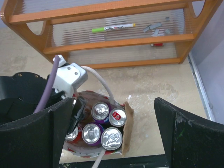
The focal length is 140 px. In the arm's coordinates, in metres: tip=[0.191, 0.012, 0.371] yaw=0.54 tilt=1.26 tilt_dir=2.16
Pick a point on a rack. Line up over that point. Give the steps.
Rack: at (119, 42)
Going straight down, the gripper lands at: (127, 122)
Gap right in the picture ≈ -0.014 m
Gap up in the picture ≈ 0.235 m
Picture right, in the arm's axes = (cos(yaw), sin(yaw)) = (cos(0.54), sin(0.54)) = (0.858, 0.514)
Picture up, in the arm's axes = (-sin(yaw), cos(yaw)) = (-0.514, 0.858)
Move = gap right × picture right + gap up × picture up = -0.014 × (0.858, 0.514) + 0.235 × (-0.514, 0.858) = (-0.133, 0.194) m
Goal = tip + move = (0.191, 0.012) + (-0.133, 0.194) = (0.058, 0.206) m
Length of the move = √((-0.133)² + 0.194²) = 0.235 m
Lined up before moving (within 0.02 m)? 0.235 ≥ 0.02, so no
